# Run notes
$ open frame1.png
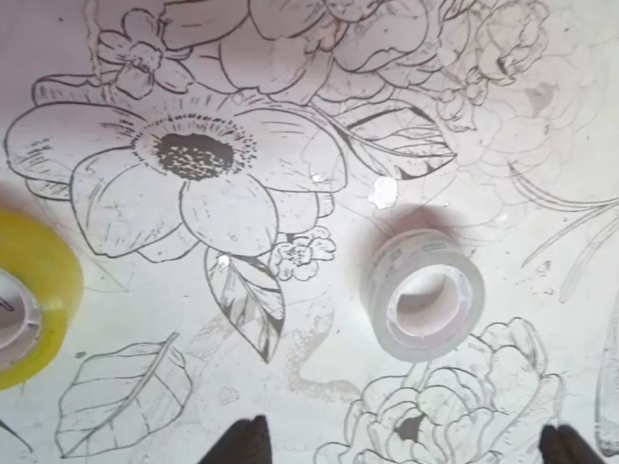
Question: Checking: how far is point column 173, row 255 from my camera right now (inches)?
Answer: 6.9 inches.

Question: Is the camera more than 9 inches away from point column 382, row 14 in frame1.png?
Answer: No.

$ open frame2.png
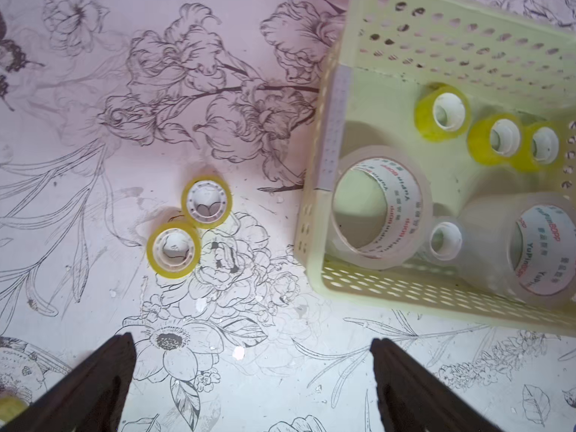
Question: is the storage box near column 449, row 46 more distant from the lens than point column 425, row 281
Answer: No.

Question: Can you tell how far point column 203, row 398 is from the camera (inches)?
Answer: 9.2 inches.

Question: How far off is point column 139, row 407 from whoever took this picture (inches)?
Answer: 8.7 inches.

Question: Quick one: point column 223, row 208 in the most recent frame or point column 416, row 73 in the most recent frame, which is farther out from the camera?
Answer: Point column 416, row 73 in the most recent frame.

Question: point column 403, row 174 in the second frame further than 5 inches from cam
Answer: Yes.

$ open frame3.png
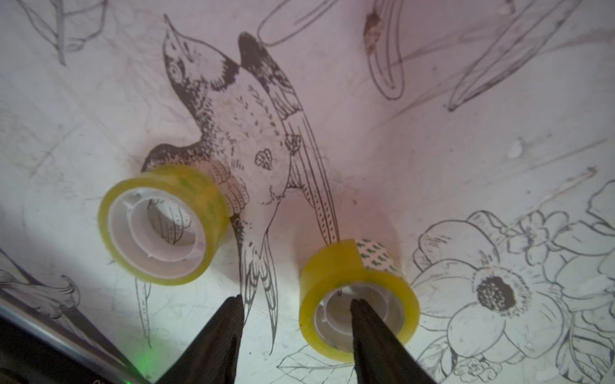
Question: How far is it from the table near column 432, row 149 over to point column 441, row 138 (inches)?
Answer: 0.2 inches.

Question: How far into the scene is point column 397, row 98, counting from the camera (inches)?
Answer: 3.0 inches.

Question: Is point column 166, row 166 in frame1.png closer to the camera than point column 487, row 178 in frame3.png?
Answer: No.

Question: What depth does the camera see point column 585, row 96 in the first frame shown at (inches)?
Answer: 6.7 inches.

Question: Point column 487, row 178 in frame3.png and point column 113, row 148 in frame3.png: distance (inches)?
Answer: 5.9 inches.

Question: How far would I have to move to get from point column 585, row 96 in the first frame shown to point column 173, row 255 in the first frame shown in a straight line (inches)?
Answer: 6.7 inches.

